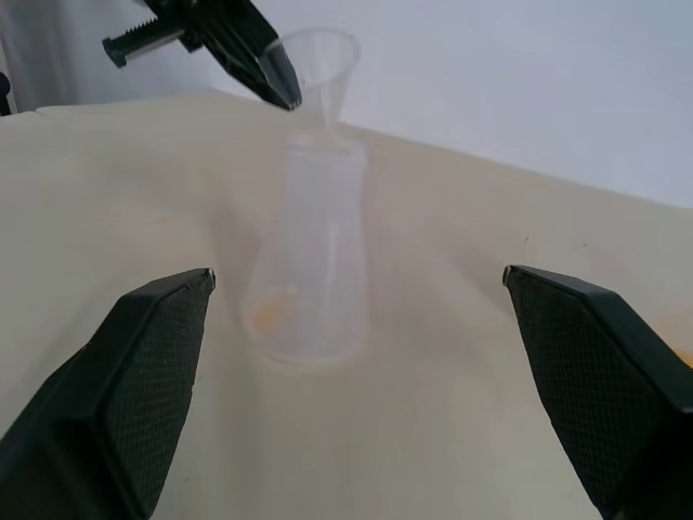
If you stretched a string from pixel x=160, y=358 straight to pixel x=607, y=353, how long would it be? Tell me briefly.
Approximately 7.2 centimeters.

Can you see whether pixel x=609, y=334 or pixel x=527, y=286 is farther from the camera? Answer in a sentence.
Pixel x=527, y=286, it's more distant.

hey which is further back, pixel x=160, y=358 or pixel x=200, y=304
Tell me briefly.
Pixel x=200, y=304, by depth.

